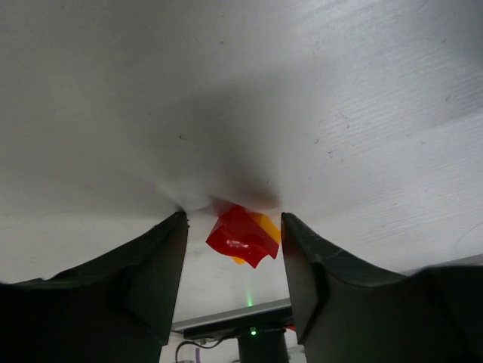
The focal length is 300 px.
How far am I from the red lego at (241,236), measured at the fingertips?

Something like 0.013 meters.

